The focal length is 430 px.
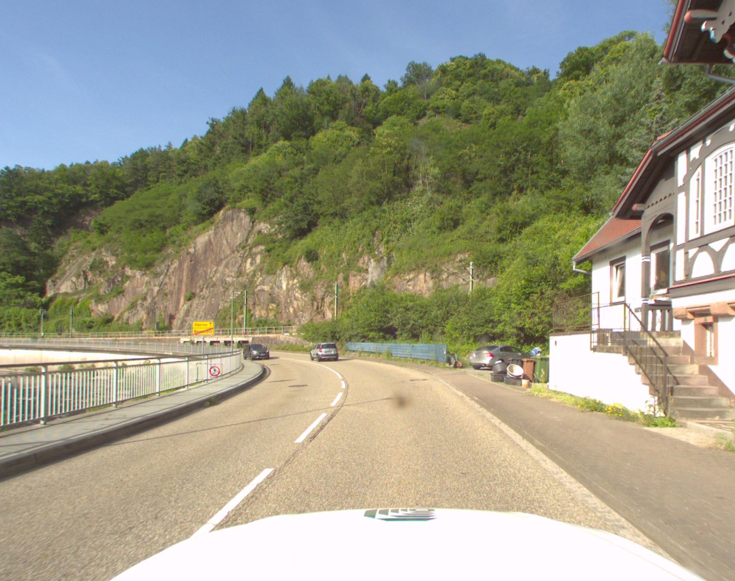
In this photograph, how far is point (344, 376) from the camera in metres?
21.1

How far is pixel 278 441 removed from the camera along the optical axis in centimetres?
704

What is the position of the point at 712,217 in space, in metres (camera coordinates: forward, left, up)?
(7.76, -6.31, 1.32)

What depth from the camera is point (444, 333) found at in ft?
121

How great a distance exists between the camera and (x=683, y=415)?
6.87m

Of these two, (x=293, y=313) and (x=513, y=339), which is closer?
(x=513, y=339)

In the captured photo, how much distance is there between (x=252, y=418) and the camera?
981 cm

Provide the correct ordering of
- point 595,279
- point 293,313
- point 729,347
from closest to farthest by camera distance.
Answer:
point 729,347 < point 595,279 < point 293,313

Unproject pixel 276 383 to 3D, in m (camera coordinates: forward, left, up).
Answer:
(19.81, 4.14, -4.23)

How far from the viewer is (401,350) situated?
106 ft

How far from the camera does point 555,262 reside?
85.6 ft

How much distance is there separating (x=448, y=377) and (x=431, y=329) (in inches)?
813

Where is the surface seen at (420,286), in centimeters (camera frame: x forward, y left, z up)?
(5554, -687, 36)

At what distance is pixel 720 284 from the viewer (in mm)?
7245

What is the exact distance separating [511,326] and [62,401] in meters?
25.3

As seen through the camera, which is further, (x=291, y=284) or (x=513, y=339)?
(x=291, y=284)

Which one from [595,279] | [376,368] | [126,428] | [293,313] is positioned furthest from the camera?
[293,313]

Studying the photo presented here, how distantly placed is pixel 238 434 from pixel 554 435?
5.52 meters

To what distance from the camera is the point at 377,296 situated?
4479 centimetres

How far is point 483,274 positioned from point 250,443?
153 ft

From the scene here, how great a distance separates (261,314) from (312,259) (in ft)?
46.3

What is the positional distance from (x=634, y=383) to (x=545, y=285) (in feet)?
69.1

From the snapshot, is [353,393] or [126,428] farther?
[353,393]
